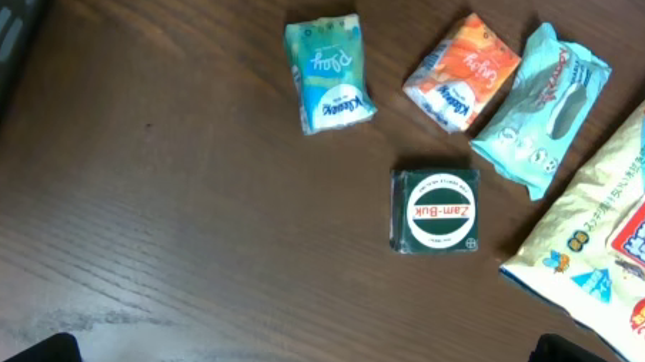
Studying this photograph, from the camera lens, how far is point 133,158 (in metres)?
0.319

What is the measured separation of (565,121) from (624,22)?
0.134 meters

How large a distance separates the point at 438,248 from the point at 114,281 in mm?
236

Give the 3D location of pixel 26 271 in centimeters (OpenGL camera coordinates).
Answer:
(-20.3, -6.2, -30.5)

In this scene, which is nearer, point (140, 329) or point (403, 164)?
point (140, 329)

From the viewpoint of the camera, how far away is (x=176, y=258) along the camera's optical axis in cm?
32.8

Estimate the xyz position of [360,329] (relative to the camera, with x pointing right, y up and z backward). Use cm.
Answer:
(2.9, -11.7, -36.1)

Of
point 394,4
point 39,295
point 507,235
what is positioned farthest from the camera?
point 507,235

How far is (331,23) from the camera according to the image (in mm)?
318

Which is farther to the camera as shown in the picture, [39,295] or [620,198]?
[620,198]

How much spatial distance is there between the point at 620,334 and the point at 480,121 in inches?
7.42

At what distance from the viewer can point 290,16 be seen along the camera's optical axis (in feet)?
1.122

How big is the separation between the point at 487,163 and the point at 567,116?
66 mm

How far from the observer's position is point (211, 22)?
329 mm

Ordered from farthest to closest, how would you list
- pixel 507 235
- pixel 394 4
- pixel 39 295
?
pixel 507 235 > pixel 394 4 > pixel 39 295

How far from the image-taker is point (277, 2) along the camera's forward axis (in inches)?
13.37

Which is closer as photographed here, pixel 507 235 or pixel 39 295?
pixel 39 295

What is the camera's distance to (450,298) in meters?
0.378

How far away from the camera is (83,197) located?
312 mm

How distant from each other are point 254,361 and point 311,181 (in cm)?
14.3

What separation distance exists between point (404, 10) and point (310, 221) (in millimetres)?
177

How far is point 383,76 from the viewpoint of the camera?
1.180 ft

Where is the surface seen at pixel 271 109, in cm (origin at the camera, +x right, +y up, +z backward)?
(-3.8, 5.2, -34.1)
